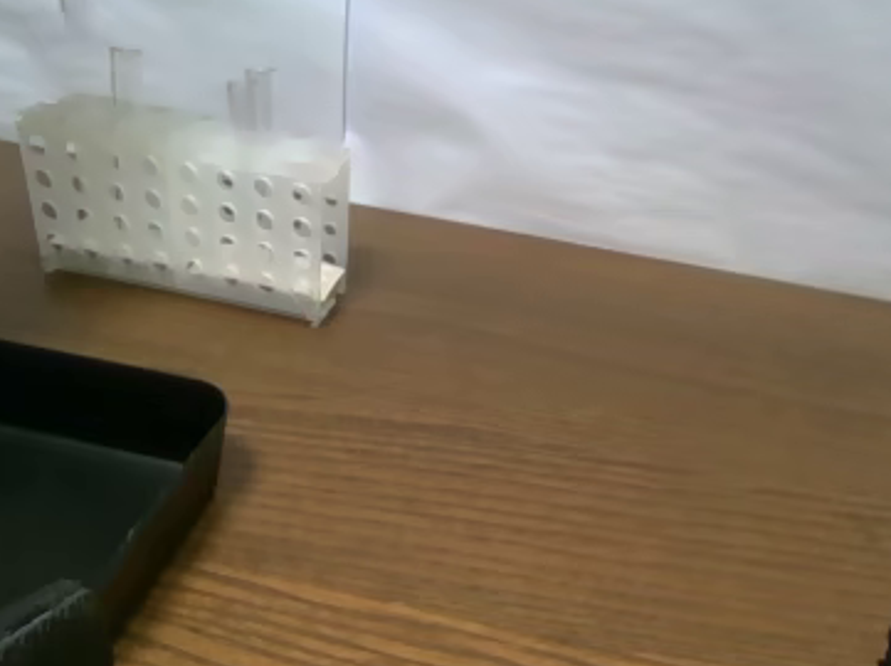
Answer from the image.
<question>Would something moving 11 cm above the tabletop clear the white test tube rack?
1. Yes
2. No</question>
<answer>1</answer>
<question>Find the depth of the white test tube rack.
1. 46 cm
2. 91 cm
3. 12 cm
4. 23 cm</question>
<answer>1</answer>
